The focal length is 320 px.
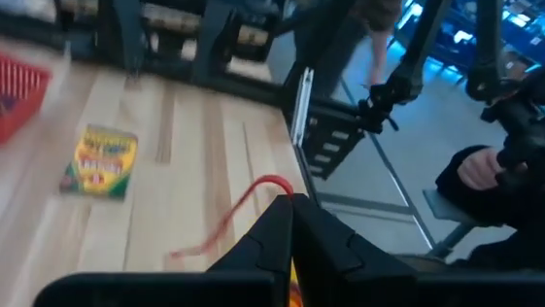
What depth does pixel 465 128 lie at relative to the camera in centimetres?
387.9

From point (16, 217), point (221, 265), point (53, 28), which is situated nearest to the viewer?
point (221, 265)

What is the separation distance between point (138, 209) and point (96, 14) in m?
0.23

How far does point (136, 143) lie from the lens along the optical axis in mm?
448

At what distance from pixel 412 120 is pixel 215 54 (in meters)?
3.44

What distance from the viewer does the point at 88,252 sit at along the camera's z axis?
1.076 feet

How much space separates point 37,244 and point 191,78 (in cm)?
39.3

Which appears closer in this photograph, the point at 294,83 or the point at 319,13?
the point at 319,13

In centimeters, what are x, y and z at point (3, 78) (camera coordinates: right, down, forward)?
(-36.1, -10.1, 40.8)

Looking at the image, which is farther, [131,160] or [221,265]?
[131,160]

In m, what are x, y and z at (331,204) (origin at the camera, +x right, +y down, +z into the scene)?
(0.348, 0.301, 1.869)

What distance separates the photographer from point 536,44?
4.43m

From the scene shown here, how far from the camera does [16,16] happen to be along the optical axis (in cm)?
51.6

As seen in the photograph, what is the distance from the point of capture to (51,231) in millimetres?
325

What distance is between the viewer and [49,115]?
428mm

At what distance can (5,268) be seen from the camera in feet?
0.94

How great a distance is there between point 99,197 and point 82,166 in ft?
0.15

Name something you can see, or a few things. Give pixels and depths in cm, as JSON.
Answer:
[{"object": "crayon box", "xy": [99, 160], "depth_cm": 39.9}]
